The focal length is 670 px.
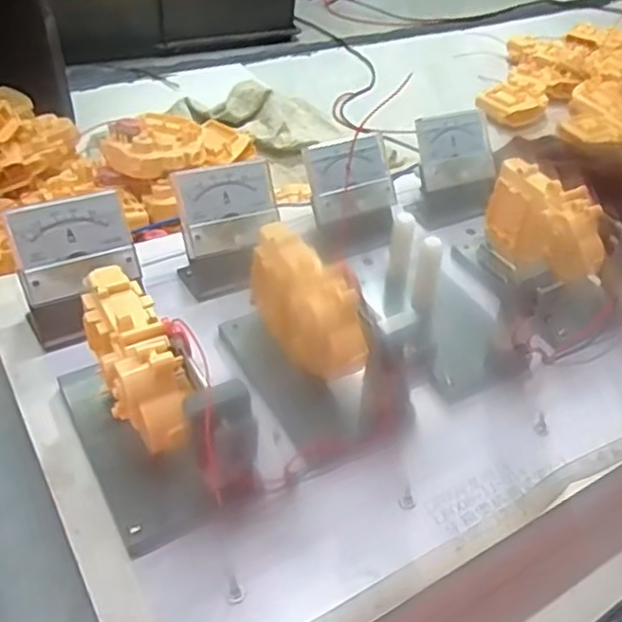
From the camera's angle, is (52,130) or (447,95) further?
(447,95)

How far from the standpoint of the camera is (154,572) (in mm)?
309

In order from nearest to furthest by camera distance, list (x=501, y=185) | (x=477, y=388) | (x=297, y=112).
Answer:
(x=477, y=388)
(x=501, y=185)
(x=297, y=112)

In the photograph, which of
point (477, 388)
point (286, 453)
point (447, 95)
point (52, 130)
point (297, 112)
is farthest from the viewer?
point (447, 95)

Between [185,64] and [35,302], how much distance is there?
642mm

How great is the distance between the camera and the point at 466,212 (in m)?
0.520

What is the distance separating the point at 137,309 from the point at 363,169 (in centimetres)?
22.3

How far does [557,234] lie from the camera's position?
0.426 m

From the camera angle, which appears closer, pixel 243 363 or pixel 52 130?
pixel 243 363

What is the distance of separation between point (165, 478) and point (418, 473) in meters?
0.131

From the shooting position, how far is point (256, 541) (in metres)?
0.320

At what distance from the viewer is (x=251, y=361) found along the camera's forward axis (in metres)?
0.417

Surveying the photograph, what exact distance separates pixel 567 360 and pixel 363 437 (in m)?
0.153

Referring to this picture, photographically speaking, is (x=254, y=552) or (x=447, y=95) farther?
(x=447, y=95)

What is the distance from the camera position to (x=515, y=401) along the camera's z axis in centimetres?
39.4

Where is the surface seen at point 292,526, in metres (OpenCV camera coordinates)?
(-0.009, 0.106, 0.328)

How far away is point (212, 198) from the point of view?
1.447ft

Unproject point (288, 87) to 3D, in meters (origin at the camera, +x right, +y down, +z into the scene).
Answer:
(-0.028, -0.301, 0.917)

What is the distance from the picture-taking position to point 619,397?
0.404m

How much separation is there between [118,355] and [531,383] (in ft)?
0.806

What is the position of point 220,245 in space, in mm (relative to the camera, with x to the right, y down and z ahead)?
(-58, -43, 446)

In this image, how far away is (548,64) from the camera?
91.1cm

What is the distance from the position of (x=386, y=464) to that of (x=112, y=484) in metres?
0.140
